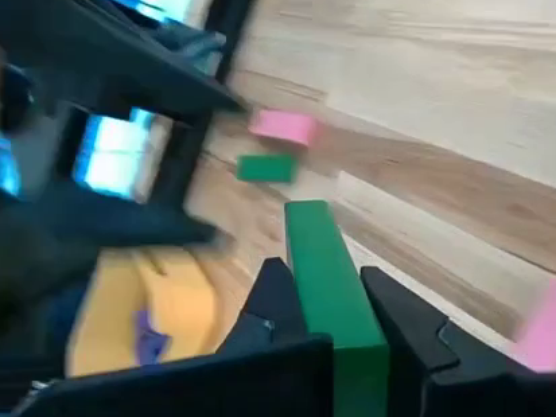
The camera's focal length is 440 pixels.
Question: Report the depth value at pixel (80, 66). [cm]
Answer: approximately 12.4 cm

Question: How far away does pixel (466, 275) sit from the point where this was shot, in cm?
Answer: approximately 25.9 cm

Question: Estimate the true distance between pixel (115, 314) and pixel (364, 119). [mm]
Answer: approximately 378 mm

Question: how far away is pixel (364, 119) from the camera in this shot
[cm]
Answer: approximately 34.3 cm

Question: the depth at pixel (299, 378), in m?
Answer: approximately 0.050 m

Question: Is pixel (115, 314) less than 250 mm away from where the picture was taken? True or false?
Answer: false

